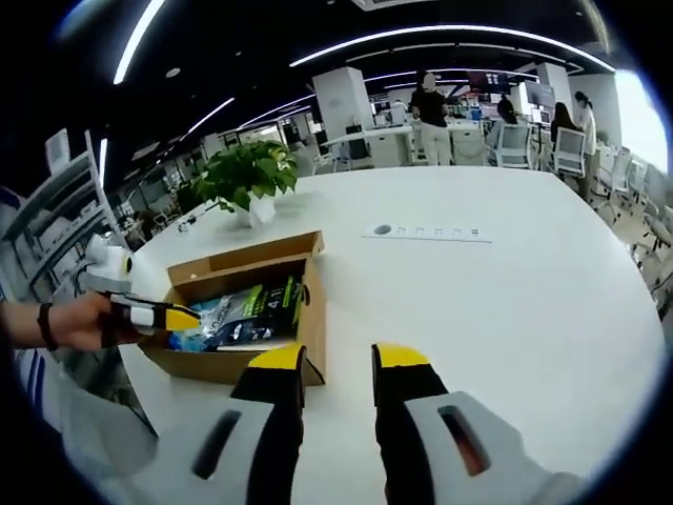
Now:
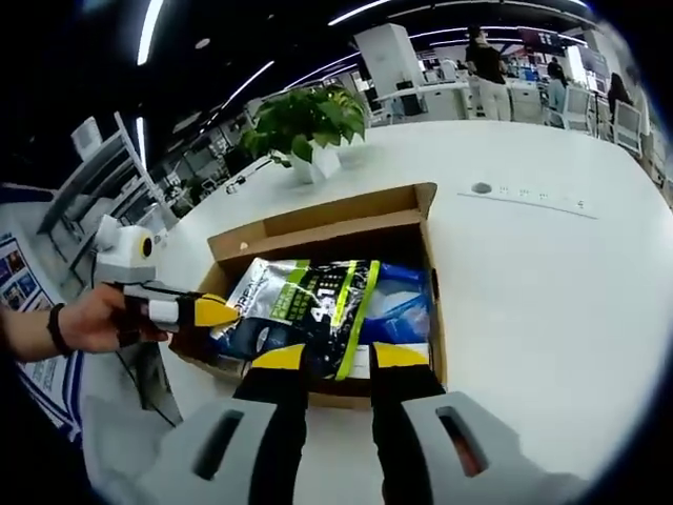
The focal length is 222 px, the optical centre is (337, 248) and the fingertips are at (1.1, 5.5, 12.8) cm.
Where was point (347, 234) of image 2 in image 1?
[261, 267]
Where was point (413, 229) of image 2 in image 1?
[302, 264]
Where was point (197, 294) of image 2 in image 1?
[167, 304]
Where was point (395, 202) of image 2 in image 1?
[306, 245]
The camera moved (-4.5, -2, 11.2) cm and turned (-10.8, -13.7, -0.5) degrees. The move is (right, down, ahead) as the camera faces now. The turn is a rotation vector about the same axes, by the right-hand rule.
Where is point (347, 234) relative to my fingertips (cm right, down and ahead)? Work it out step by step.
Same point in image 1: (261, 267)
Lens distortion: too large to triangulate
Estimated depth ~ 22.2 cm
Right of the camera = (x - centre x) * depth / focal length = (347 - 337) * 22.2 / 222 = 1.0 cm
Down from the camera = (y - centre y) * depth / focal length = (234 - 248) * 22.2 / 222 = -1.4 cm
From the fingertips = (right, down, depth) - fingertips = (1.0, -1.4, 22.2) - (1.1, 5.5, 12.8) = (-0.1, -6.9, 9.4) cm
Between the fingers? no
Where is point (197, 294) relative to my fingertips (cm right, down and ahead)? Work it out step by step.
Same point in image 1: (167, 304)
Lens distortion: too large to triangulate
Estimated depth ~ 21.2 cm
Right of the camera ~ -15.9 cm
Down from the camera ~ 5.2 cm
From the fingertips = (right, down, depth) - fingertips = (-15.9, 5.2, 21.2) - (1.1, 5.5, 12.8) = (-17.0, -0.3, 8.4) cm
Between the fingers? no
